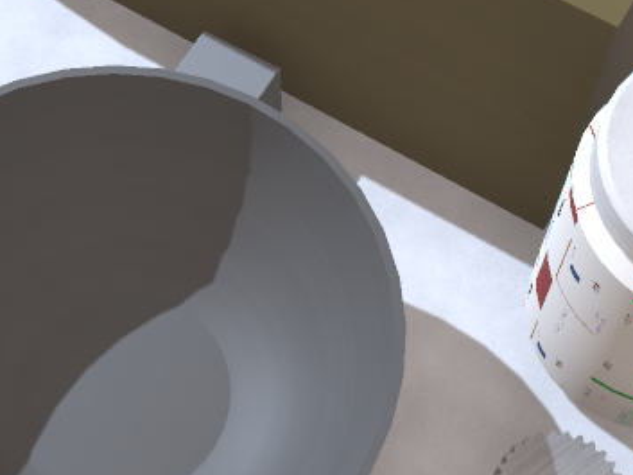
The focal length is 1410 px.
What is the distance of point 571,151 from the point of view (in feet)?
1.40

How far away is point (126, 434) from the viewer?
437 mm

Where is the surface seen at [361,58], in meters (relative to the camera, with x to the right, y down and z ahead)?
(0.014, -0.057, 0.448)

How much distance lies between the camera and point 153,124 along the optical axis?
441mm

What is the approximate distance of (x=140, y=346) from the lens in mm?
449

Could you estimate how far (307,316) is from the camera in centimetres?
43.8

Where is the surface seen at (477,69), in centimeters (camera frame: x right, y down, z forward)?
(4.7, -5.0, 41.7)

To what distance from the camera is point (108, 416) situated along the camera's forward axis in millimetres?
439

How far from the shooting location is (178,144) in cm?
44.5

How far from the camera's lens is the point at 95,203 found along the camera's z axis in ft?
1.49

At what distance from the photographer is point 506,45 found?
1.310 ft
